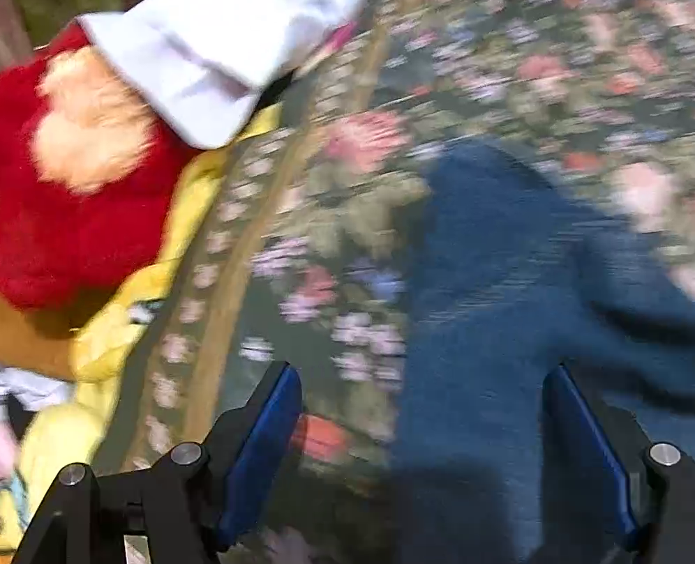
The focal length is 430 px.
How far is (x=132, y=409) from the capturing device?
161 millimetres

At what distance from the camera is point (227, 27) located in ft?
1.078

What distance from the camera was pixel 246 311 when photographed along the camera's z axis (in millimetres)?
173

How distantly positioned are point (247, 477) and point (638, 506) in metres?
0.075

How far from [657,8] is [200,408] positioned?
0.636 m

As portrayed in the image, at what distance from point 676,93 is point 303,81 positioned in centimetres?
33.9

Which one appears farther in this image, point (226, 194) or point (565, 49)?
point (565, 49)

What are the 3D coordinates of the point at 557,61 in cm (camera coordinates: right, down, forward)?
(18.8, -20.6, 32.6)

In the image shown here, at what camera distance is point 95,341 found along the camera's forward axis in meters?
0.219

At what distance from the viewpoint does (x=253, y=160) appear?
0.776ft

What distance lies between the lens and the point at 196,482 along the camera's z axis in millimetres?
73

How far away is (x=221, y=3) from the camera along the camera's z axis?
0.342 meters

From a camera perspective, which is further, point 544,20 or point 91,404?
point 544,20

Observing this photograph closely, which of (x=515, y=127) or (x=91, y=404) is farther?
(x=515, y=127)

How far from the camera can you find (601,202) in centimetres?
23.1

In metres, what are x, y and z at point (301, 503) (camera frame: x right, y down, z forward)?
(-0.019, 0.078, 0.138)

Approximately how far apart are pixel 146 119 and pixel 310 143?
0.498 feet

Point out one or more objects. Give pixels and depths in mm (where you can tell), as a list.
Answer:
- red plush toy (54, 199)
- yellow blanket (97, 339): 221 mm
- white garment (243, 33): 328 mm
- flowered bedspread (633, 87): 297 mm
